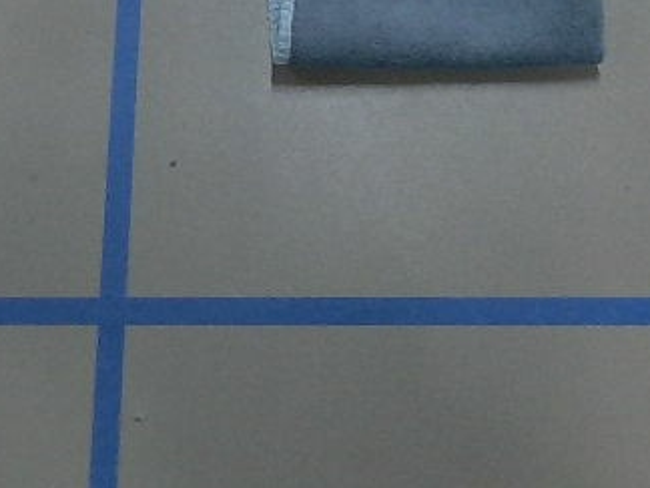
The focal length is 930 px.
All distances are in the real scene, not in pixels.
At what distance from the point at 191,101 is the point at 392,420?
14.1 cm

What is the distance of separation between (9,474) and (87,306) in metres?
0.064

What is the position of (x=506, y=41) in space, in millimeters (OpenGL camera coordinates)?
(68, 77, -355)

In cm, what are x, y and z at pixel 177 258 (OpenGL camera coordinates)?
(-5.5, -0.5, -34.2)

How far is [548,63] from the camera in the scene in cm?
35.7

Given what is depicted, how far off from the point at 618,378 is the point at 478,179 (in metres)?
0.085

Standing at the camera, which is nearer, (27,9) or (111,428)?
(111,428)

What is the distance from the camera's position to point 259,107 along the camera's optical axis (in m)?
0.356

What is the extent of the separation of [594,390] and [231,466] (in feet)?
0.422

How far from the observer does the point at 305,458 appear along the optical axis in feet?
1.074

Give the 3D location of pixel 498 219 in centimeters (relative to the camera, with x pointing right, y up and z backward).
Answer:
(6.3, 0.9, -34.9)

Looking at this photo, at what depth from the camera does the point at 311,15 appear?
1.144 ft

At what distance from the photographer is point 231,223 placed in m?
0.345

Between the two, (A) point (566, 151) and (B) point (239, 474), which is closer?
(B) point (239, 474)

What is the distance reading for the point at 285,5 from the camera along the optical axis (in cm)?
34.8

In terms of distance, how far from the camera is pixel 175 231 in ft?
1.129

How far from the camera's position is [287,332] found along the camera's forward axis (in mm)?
337

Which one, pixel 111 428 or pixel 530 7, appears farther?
pixel 530 7

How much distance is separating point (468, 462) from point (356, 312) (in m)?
0.063

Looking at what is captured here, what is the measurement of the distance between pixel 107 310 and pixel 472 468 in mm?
140

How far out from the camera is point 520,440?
0.332m
